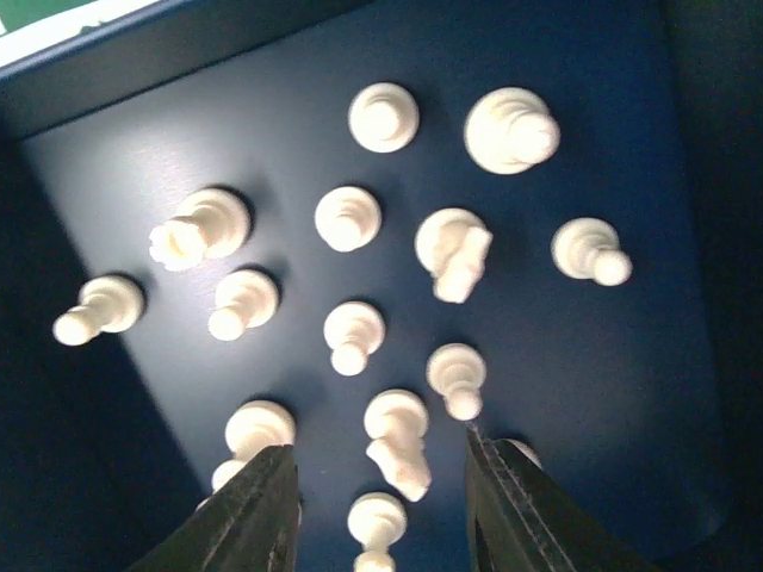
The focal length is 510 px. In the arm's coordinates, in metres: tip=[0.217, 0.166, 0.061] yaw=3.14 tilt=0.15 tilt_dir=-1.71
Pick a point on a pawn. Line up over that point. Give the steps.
Pawn: pixel (106, 310)
Going straight down, the gripper lands at: (390, 356)
Offset right in the picture ≈ -0.074 m
Offset up in the picture ≈ 0.018 m
Picture right, in the arm's axes = (cos(yaw), sin(yaw)) = (cos(3.14), sin(3.14)) = (-1.000, 0.002)
Picture up, in the arm's axes = (-sin(yaw), cos(yaw)) = (-0.002, -1.000)
Move = offset right × picture right + offset up × picture up = -0.074 × (-1.000, 0.002) + 0.018 × (-0.002, -1.000) = (0.074, -0.018) m
Goal = tip + move = (0.217, 0.166) + (0.074, -0.018) = (0.291, 0.148) m
Length of the move = √(0.074² + (-0.018)²) = 0.076 m
Lined up already (within 0.02 m)? 0.076 ≥ 0.02, so no
